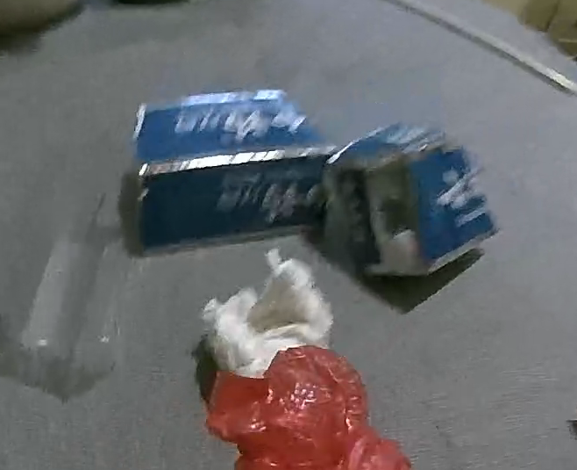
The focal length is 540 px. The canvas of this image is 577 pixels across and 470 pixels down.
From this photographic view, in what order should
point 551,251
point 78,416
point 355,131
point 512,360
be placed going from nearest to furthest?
point 78,416
point 512,360
point 551,251
point 355,131

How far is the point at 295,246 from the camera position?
0.26 m

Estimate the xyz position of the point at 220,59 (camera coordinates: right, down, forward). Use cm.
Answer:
(-5.0, -13.1, 38.2)

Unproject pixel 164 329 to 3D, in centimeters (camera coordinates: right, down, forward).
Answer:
(-5.1, 3.7, 21.4)

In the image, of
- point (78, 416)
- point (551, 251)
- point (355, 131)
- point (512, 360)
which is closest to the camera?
point (78, 416)

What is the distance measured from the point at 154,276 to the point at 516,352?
0.562 feet

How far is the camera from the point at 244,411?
0.344 feet

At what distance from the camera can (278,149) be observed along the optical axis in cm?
24.4

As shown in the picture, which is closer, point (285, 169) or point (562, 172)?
point (285, 169)

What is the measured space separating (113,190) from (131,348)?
0.10 meters

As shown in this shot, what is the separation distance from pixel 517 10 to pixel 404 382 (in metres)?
1.58

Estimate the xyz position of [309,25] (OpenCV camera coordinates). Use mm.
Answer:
(16, -188, 456)

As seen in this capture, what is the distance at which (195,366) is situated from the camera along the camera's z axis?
0.669 ft

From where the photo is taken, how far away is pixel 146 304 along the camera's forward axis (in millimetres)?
221

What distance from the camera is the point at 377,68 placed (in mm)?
417

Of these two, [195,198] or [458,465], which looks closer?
[458,465]

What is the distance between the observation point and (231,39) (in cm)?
41.1

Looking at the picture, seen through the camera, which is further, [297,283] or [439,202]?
[439,202]

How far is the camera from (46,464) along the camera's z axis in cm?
16.5

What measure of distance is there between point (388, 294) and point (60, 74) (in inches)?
10.61

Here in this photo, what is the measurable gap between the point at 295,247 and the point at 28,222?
132 mm

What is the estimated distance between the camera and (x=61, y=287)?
8.67 inches

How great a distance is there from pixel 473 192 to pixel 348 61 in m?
0.20
